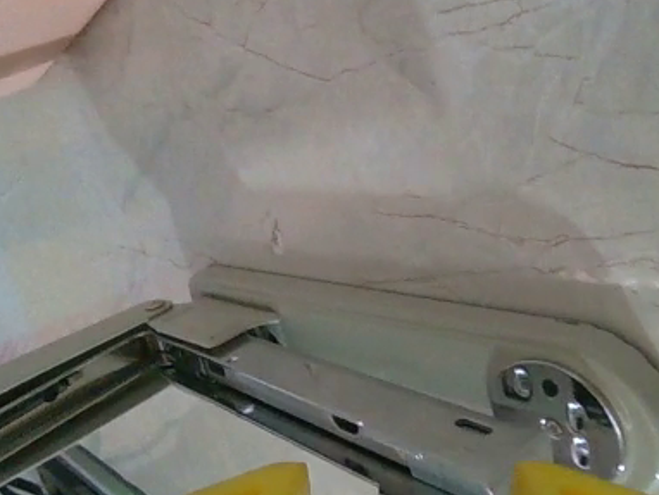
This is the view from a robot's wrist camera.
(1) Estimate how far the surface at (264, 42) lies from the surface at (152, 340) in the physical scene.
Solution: Roughly 9.3 centimetres.
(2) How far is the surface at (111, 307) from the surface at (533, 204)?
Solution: Roughly 23.3 centimetres.
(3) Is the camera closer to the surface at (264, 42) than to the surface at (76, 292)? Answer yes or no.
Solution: Yes.
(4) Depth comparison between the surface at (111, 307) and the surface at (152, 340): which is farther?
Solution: The surface at (111, 307).
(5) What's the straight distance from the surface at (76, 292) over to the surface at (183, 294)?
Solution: Roughly 11.1 centimetres.
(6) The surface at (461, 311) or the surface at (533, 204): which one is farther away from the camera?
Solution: The surface at (461, 311).
